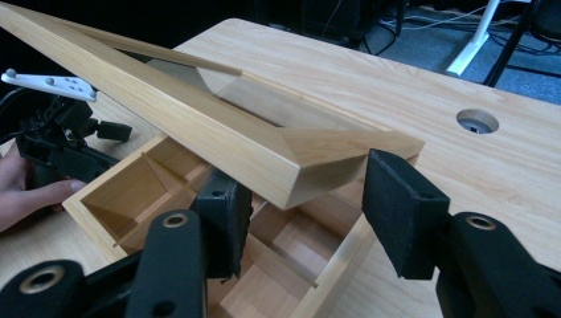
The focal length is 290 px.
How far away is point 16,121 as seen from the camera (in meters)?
0.29

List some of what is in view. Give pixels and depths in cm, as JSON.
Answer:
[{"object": "box", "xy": [131, 194], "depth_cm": 29.6}]

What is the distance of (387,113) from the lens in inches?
15.91

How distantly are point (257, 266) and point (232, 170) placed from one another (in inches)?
8.10

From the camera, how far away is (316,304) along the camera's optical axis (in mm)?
182

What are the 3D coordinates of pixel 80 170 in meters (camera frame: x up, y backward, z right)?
(-0.012, -0.293, -0.205)

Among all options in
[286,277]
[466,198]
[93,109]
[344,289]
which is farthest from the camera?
[93,109]

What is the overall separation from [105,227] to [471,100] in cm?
47.4

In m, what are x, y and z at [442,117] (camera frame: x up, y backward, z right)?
(0.056, -0.389, 0.221)

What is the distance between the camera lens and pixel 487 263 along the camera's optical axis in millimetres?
54

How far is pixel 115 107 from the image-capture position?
1.541 ft

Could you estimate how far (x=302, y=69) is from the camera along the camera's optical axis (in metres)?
0.50

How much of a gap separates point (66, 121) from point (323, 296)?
294mm

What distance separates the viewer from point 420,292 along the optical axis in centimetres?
24.9

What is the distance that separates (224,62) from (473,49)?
1.48 m

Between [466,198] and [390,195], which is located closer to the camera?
[390,195]

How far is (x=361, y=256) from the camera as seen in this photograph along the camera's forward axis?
24.4 centimetres

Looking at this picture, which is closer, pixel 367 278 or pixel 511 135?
pixel 367 278
